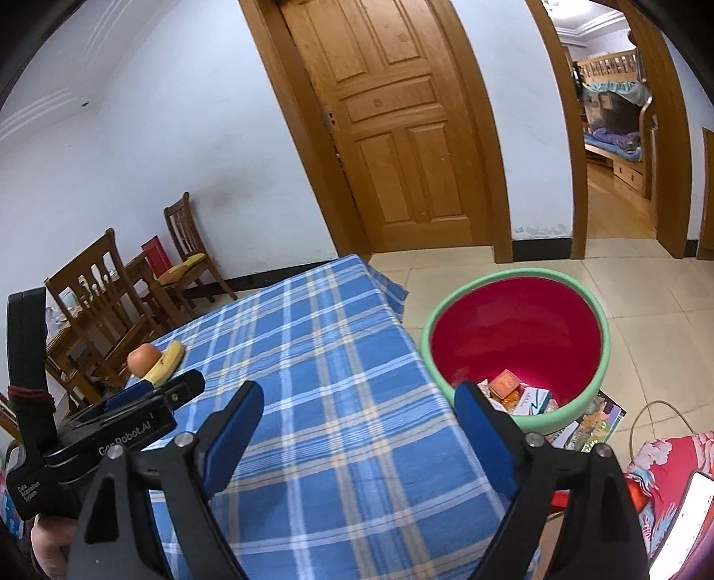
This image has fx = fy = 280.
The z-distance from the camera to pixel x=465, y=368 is 45.1 cm.
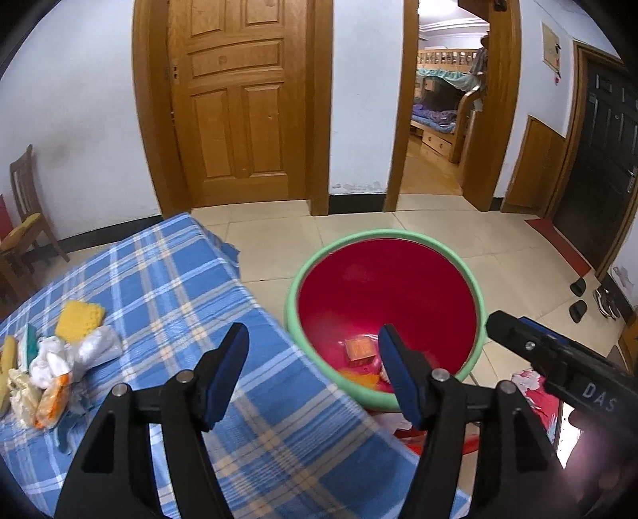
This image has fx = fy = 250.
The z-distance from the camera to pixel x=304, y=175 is 145.0 cm.
